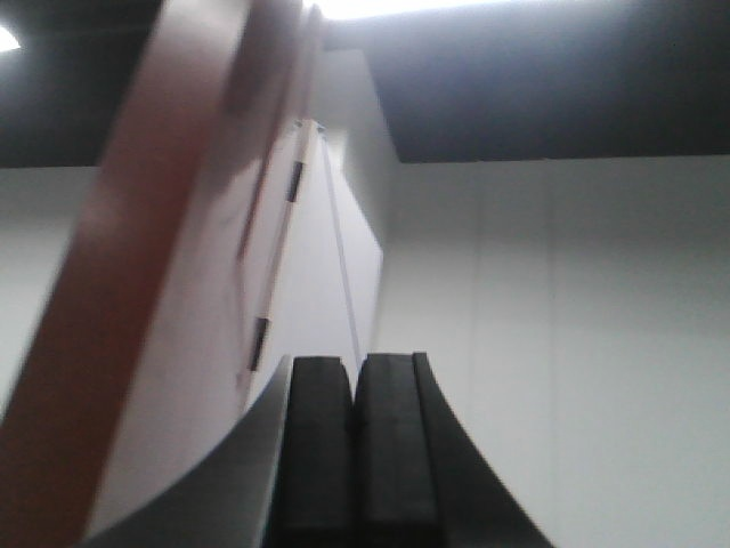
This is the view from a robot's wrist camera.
Q: What depth does the camera see the spot at (697, 367) at, in meters?
A: 2.03 m
Q: The spot at (586, 526) — depth, in meters?
A: 1.89 m
Q: Tell me how far into the scene the spot at (488, 309) sits, measured from the camera. Report lengths in meters.
A: 2.33 m
Q: I want to know how far the spot at (484, 389) is from the camera. Report lengths in meters.
A: 2.20 m
